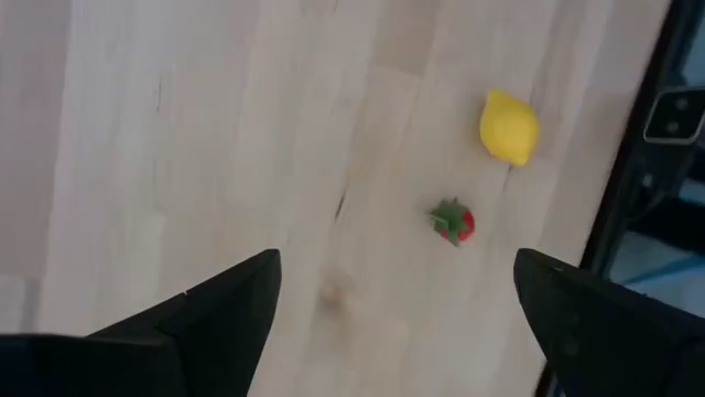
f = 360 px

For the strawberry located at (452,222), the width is 1.5 inches.
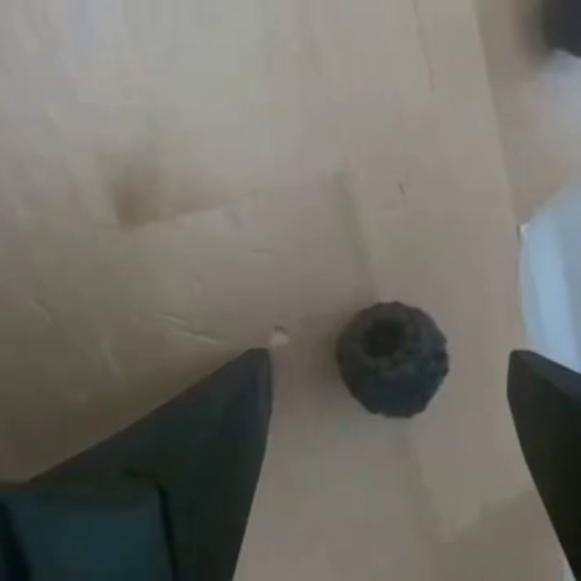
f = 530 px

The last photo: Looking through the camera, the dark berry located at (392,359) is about 4.3 inches away.
